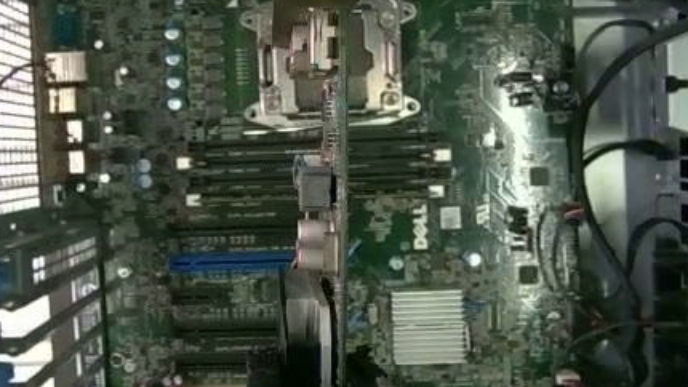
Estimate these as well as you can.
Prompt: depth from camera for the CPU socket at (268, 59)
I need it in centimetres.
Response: Estimated at 37.0 centimetres.

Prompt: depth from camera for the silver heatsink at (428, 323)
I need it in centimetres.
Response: Estimated at 37.0 centimetres.

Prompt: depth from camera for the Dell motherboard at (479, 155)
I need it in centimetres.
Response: Estimated at 36.9 centimetres.

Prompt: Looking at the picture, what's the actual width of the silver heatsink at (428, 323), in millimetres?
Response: Approximately 43 millimetres.

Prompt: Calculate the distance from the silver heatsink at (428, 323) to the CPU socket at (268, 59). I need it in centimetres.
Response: That's roughly 18.1 centimetres.

